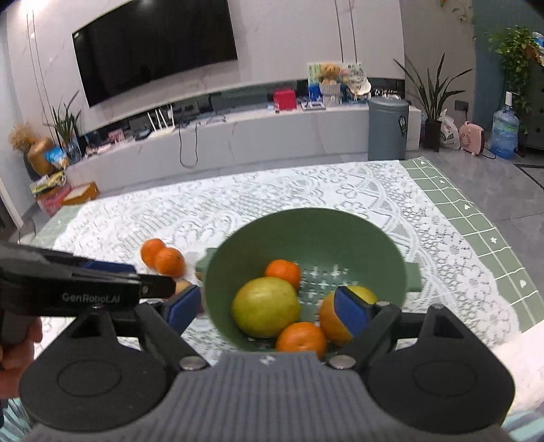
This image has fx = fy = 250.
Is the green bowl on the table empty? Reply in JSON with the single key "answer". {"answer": "no"}
How far back from the lens is the green colander near (305, 230)? Approx. 314 mm
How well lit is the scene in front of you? The scene is brightly and evenly lit.
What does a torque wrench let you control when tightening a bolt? It lets you control how much turning force is applied to the bolt.
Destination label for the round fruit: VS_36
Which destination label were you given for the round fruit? The destination label for the round fruit is VS_36.
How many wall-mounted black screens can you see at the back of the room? One screen
